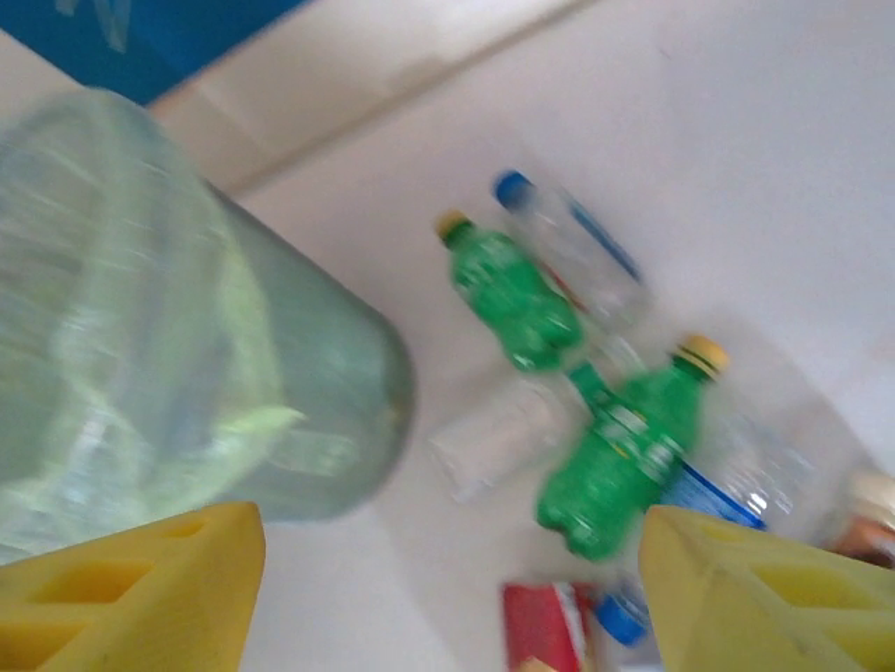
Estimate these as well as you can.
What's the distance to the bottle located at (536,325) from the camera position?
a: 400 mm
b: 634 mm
a
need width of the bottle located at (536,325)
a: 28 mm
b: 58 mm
b
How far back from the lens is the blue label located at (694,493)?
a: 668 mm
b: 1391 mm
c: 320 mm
c
